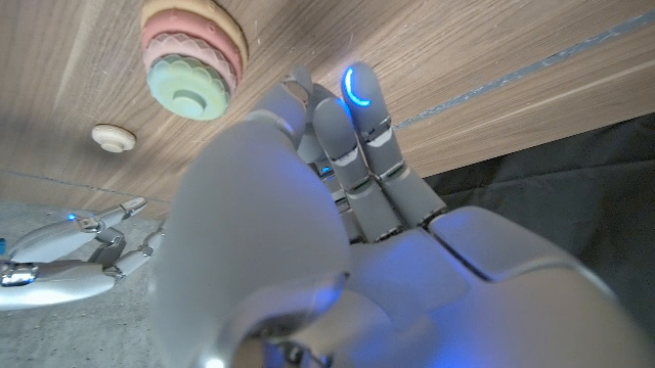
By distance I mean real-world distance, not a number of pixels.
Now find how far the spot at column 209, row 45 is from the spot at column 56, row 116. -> 11.8 inches
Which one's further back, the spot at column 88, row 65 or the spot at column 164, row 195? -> the spot at column 164, row 195
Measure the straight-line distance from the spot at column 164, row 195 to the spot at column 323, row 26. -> 23.6 inches
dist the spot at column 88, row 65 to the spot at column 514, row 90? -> 21.1 inches
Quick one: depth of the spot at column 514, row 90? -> 12.7 inches
